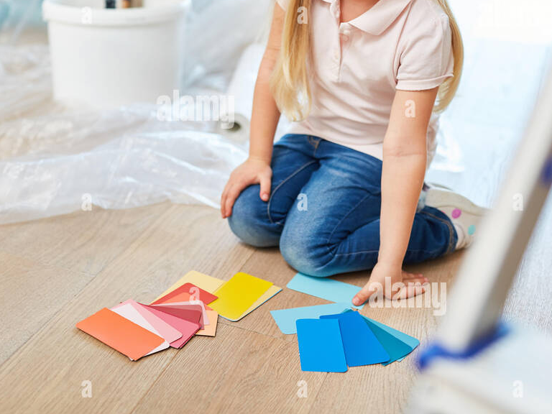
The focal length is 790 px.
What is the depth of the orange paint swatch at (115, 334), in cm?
97.2
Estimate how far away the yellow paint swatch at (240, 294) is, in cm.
106.6
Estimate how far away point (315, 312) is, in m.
1.027
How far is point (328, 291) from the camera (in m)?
1.096
